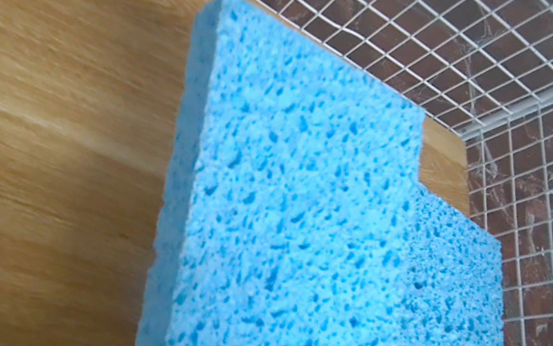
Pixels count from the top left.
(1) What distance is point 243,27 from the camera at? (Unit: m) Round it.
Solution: 0.11 m.
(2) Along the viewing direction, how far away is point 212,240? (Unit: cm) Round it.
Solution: 9 cm.
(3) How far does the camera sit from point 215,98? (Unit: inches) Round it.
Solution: 4 in.
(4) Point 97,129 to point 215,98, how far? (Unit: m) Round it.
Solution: 0.05 m.
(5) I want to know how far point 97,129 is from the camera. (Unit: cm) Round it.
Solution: 13 cm.
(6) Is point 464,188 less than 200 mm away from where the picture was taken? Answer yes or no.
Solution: No.
